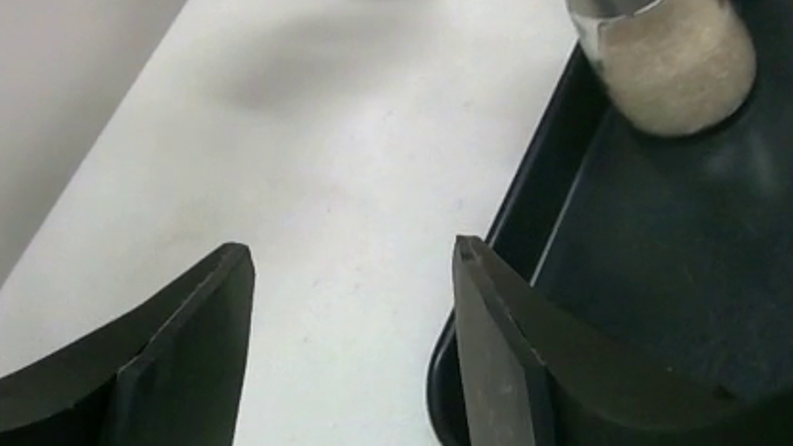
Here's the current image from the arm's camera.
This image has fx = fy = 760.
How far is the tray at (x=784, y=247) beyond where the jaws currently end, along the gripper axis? That'd be 7.0 centimeters.
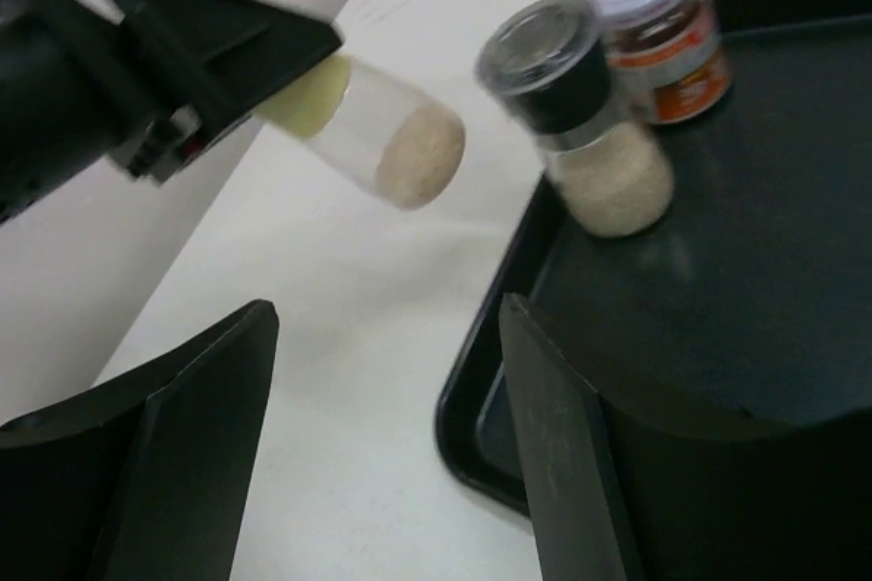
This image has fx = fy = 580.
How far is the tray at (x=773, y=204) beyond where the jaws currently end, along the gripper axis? That'd be 12.1 centimeters.
